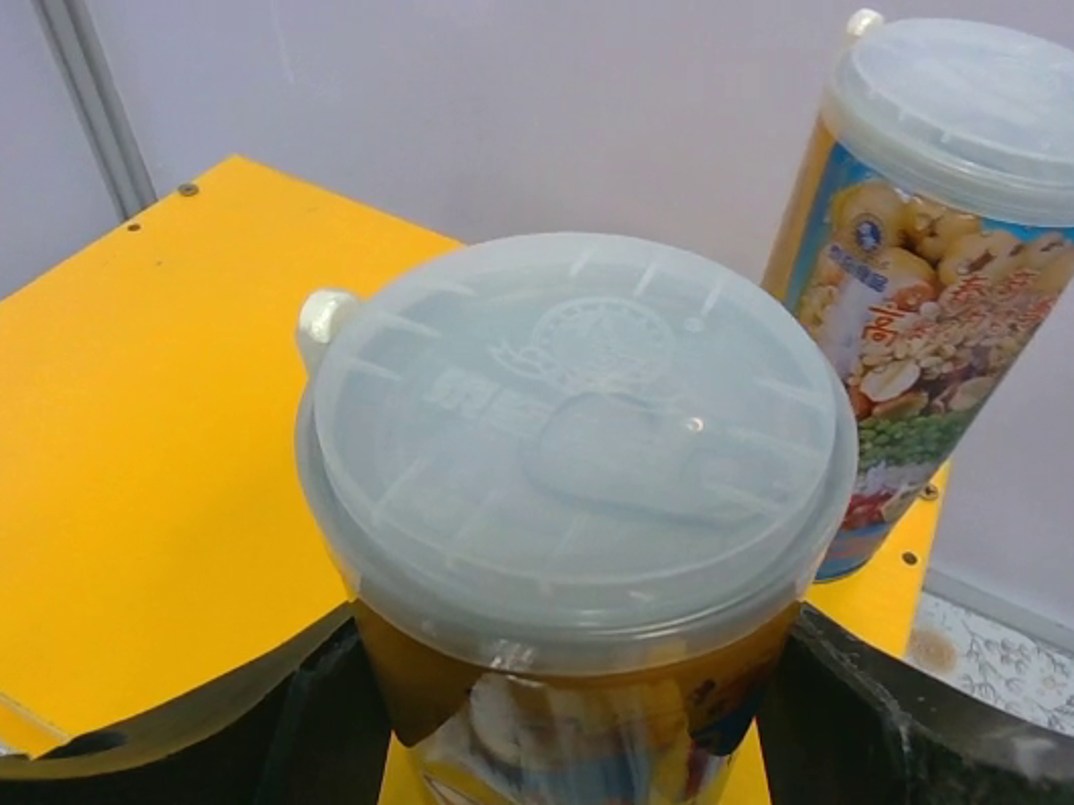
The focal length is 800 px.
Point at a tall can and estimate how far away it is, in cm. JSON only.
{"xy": [971, 161], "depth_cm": 14.9}
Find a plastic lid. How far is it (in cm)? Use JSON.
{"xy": [989, 120], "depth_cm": 15.3}
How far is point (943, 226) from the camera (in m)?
0.156
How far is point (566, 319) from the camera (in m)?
0.097
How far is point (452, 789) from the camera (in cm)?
11.3
